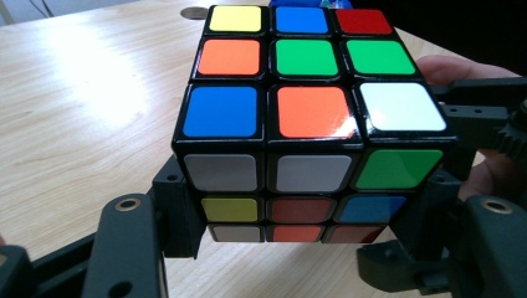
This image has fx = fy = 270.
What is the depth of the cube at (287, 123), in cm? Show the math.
Actual span ≈ 6.4 cm
Edges: (177, 122), (449, 126)
Span in pixels = √((449 − 177)² + (126 − 122)²) = 272 px
Distance = focal length × actual span ÷ span in pixels = 270 × 6.4 ÷ 272 = 6.4 cm
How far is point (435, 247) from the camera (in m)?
0.075
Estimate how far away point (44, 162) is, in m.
0.206
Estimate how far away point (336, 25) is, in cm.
8.6
